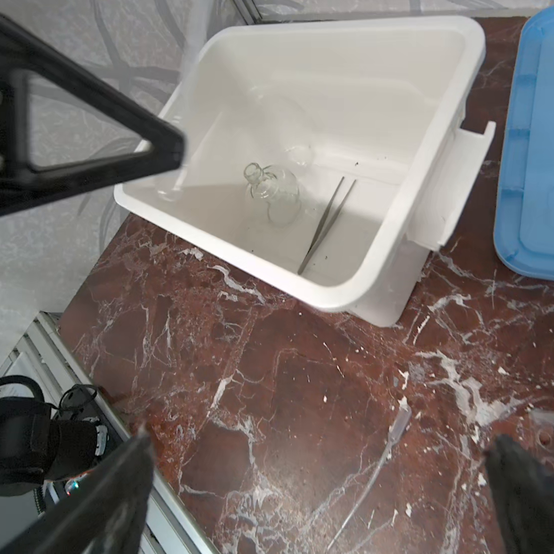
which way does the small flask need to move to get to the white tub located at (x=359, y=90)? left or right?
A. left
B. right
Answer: B
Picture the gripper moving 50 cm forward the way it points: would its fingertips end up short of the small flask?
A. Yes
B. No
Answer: B
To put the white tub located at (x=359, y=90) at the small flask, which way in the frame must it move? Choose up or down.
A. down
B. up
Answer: A
